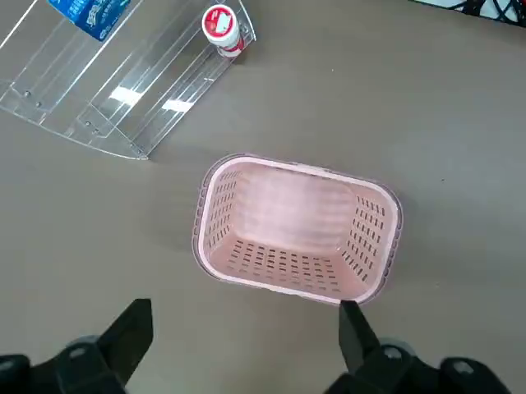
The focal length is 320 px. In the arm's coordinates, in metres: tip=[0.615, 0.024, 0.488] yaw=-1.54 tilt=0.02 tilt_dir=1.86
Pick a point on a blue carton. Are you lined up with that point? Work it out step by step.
Blue carton: at (95, 16)
Spot straight below the gripper: (270, 194)
Offset right in the image ≈ -0.205 m
Offset up in the image ≈ 0.242 m
Image right, in the arm's axes = (cos(yaw), sin(yaw)) = (cos(-1.54), sin(-1.54)) = (0.031, -1.000)
Image up, in the arm's axes = (-sin(yaw), cos(yaw)) = (1.000, 0.031)
Move = offset right × image right + offset up × image up = -0.205 × (0.031, -1.000) + 0.242 × (1.000, 0.031) = (0.236, 0.213) m
New position = tip + move = (0.615, 0.024) + (0.236, 0.213) = (0.851, 0.237) m
Distance to move = √(0.236² + 0.213²) = 0.318 m
Lined up (within 0.02 m)? 0.318 ≥ 0.02, so no
